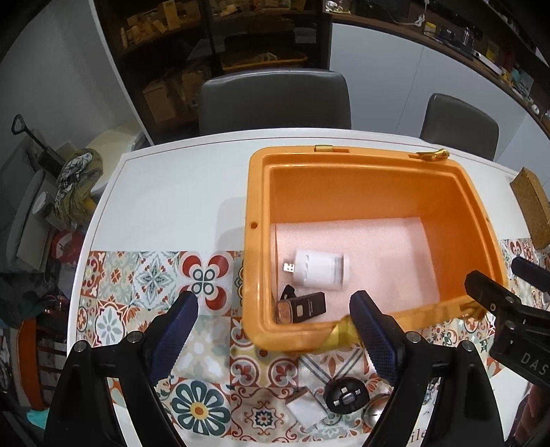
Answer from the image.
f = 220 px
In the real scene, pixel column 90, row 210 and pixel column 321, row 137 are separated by 112 centimeters, point to point.
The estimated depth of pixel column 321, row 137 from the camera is 45 centimeters.
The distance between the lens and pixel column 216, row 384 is 22 centimeters.
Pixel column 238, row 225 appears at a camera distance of 35 centimeters.
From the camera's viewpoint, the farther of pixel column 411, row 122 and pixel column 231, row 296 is pixel column 411, row 122.
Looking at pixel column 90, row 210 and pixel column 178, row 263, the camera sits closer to pixel column 178, row 263.
